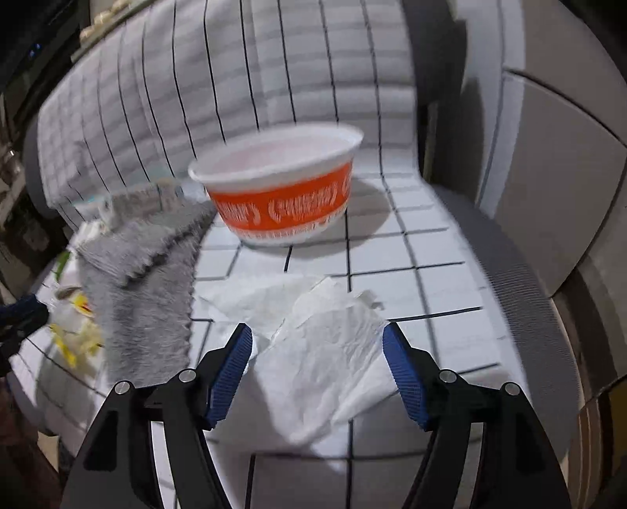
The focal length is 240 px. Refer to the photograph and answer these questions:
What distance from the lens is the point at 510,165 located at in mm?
234

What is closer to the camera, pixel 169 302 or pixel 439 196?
pixel 169 302

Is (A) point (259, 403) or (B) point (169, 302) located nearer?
(A) point (259, 403)

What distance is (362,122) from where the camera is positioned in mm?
233

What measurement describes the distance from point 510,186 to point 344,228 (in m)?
0.28

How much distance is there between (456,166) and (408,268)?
1.162ft

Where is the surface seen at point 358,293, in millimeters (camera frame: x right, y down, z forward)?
(27, 17, 149)

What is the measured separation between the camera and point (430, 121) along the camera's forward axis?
13.27 inches

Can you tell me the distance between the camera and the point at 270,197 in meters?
0.15

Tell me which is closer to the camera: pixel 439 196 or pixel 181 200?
pixel 439 196

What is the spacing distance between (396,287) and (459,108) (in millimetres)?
398

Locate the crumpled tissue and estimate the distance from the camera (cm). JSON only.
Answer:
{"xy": [326, 352], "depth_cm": 11.8}

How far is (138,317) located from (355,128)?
10.97 inches

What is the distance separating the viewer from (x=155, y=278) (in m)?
0.16

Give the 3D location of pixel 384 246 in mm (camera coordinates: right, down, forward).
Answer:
(52, -15, 180)

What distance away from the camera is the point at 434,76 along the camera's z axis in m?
0.18

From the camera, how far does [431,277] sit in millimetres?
151

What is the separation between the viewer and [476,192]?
344 millimetres
